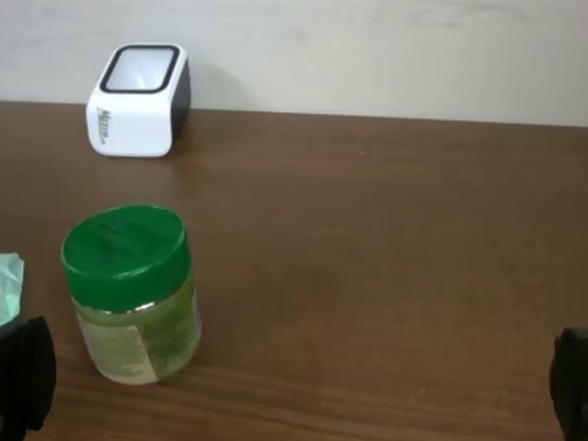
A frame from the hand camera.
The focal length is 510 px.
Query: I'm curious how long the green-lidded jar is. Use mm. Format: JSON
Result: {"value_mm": 100}
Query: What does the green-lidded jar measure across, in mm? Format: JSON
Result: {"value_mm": 61}
